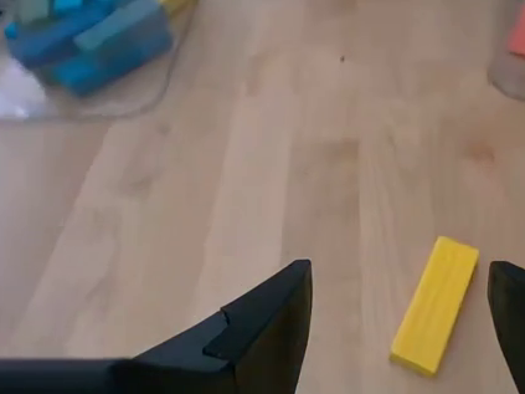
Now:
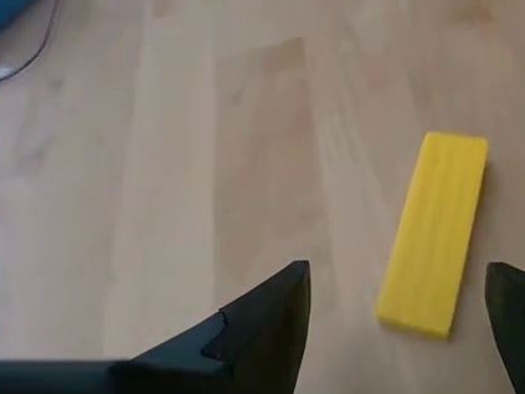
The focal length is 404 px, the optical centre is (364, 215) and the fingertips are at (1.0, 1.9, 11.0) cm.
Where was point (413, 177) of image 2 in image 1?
[427, 266]
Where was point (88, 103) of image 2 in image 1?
[189, 152]
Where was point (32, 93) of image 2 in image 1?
[144, 133]
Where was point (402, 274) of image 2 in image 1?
[412, 329]
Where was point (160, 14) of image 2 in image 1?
[252, 94]
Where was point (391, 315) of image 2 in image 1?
[399, 353]
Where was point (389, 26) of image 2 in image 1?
[421, 148]
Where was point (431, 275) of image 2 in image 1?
[430, 334]
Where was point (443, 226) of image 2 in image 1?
[442, 303]
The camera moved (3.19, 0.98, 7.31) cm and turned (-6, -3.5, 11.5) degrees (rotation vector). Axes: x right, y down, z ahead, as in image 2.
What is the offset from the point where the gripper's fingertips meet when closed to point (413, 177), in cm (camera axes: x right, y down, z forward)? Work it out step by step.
Match in image 1: (427, 266)
Lens distortion: small
With the camera's turn undone = (427, 266) rotated by (6, 3.5, -11.5) degrees = (457, 208)
Shift in x = 457 − 413 = 44 px
Pixels from centre = 457 − 364 = 93 px
Depth = (focal length × move right − pixels from centre × move ahead) ÷ shift = (404 × 3.19 − 93 × 7.31) ÷ 44 = (1288.76 − 679.83) ÷ 44 = 608.93 ÷ 44 = 13.8 cm
Right of the camera = (x − centre x) × depth ÷ focal length = (413 − 364) × 13.8 ÷ 404 = 1.7 cm
Down from the camera = (y − centre y) × depth ÷ focal length = (177 − 215) × 13.8 ÷ 404 = -1.3 cm
Offset = (right, down, depth) − fingertips = (1.7, -1.3, 13.8) − (1.0, 1.9, 11.0) = (0.7, -3.2, 2.8) cm
Between the fingers? no
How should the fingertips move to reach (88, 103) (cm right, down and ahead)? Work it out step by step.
Match in image 1: (189, 152)
Lens distortion: small
With the camera's turn undone = (189, 152) rotated by (6, 3.5, -11.5) degrees = (202, 144)
Shift in x = 202 − 88 = 114 px
Pixels from centre = 202 − 364 = -162 px
Depth = (focal length × move right − pixels from centre × move ahead) ÷ shift = (404 × 3.19 − (-162) × 7.31) ÷ 114 = (1288.76 − (-1184.22)) ÷ 114 = 2472.98 ÷ 114 = 21.7 cm
Right of the camera ≈ -15.0 cm
Down from the camera ≈ -6.1 cm
Offset = (right, down, depth) − fingertips = (-15.0, -6.1, 21.7) − (1.0, 1.9, 11.0) = (-16.0, -8.0, 10.7) cm
Between the fingers? no
